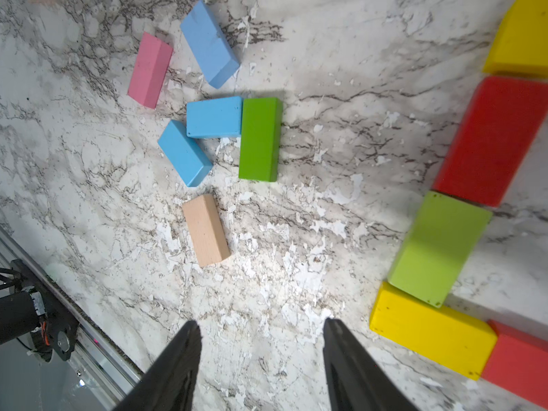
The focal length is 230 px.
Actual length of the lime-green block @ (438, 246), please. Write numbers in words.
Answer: Six centimetres
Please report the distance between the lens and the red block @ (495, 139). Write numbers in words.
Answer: Twelve centimetres
